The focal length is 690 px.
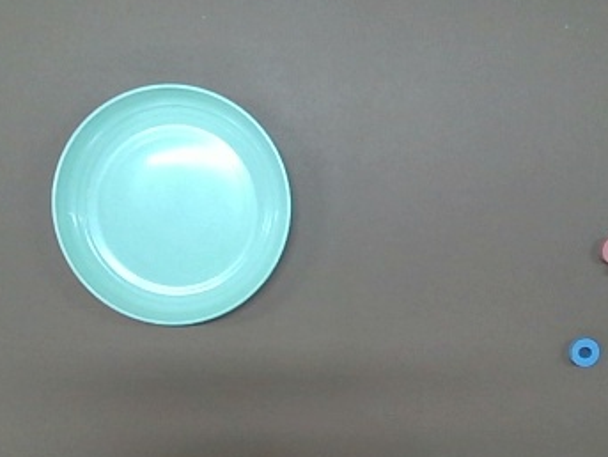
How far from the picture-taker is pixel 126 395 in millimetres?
592

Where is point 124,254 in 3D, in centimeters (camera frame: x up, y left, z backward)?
(-2.3, 15.4, -58.4)

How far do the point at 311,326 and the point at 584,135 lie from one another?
284mm

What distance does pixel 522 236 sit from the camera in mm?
601

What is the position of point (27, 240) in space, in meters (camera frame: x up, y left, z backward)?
(-0.010, 0.240, -0.586)

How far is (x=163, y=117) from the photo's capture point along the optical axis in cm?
57.8

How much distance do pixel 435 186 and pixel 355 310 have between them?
12.6cm

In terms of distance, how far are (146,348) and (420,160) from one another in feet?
0.944

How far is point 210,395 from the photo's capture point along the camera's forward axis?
0.595m

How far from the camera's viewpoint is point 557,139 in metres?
0.600

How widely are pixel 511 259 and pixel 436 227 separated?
0.071m

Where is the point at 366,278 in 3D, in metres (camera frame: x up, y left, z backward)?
(-0.045, -0.053, -0.597)

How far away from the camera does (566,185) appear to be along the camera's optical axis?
1.974 ft

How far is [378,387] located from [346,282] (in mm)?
97

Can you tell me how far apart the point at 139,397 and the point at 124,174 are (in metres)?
0.195

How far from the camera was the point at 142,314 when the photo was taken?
572mm

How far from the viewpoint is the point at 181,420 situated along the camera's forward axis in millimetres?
595

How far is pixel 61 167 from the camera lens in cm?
56.4
